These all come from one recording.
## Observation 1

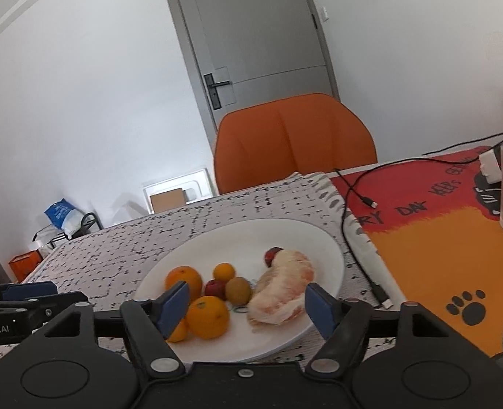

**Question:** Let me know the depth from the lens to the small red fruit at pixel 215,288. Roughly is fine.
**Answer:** roughly 254 mm

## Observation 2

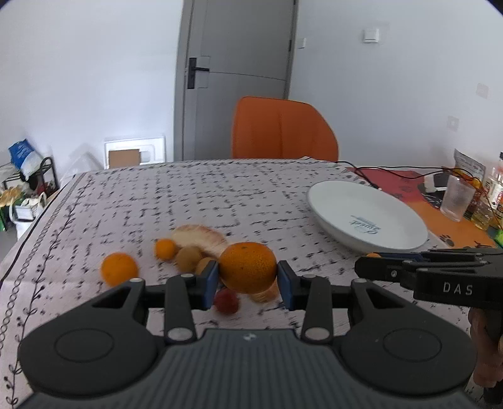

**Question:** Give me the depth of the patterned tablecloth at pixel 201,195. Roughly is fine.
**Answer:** roughly 377 mm

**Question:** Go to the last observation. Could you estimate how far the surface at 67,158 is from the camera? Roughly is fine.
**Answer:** roughly 1340 mm

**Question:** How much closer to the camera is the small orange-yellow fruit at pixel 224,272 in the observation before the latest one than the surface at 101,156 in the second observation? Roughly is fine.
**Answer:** 1174 mm

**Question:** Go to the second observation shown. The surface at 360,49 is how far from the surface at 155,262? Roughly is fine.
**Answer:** roughly 1357 mm

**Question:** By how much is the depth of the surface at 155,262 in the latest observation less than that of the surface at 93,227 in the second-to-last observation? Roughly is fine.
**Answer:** 1561 mm

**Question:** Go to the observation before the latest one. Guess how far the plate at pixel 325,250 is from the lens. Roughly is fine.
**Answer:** roughly 250 mm

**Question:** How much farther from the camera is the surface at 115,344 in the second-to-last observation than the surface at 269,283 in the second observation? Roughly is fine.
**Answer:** 84 mm

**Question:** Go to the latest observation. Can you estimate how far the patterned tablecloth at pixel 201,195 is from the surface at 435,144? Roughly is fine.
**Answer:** roughly 911 mm

